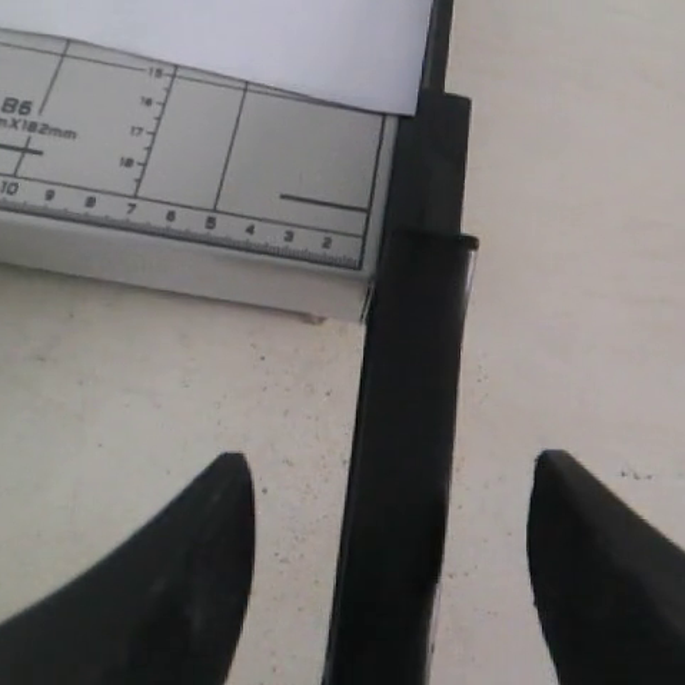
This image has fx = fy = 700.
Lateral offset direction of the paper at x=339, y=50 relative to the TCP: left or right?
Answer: Should be left.
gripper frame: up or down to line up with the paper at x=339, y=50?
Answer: Move up.
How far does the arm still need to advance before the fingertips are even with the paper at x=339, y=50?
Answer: Estimated 123 millimeters.
